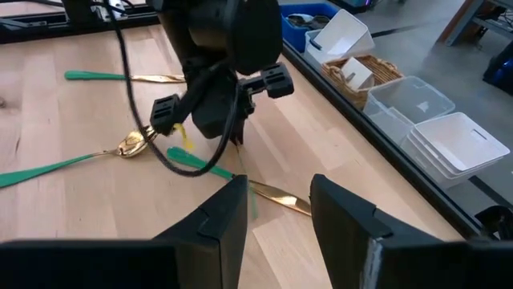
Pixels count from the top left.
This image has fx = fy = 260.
How far do I need to slide sideways to line up with the teal handle located at [13, 177]? Roughly is fine. -> left by 314 millimeters
Is the gold blade located at [276, 195] inside 140 millimeters of the manipulator's finger tips? -> no
How far forward, along the gripper's axis, is the teal handle located at [13, 177] from the tips of the jaws? Roughly is fine. -> about 192 millimeters
